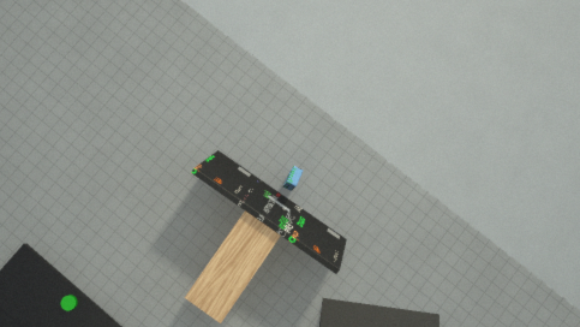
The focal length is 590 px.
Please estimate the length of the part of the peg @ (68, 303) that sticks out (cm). Approx. 0.7 cm.
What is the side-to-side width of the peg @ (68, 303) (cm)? Approx. 1.5 cm.
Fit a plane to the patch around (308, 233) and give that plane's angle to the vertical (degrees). Approx. 26°.
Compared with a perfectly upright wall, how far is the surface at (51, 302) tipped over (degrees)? Approx. 90°.
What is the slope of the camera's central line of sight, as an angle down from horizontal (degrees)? Approx. 80°.
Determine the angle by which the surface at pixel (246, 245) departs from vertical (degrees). Approx. 90°.
